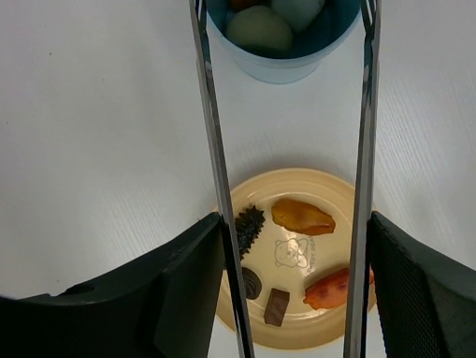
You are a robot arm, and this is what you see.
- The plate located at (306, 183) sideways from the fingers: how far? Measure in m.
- 0.012 meters to the right
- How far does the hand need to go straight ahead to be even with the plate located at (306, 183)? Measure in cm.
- 15.2 centimeters
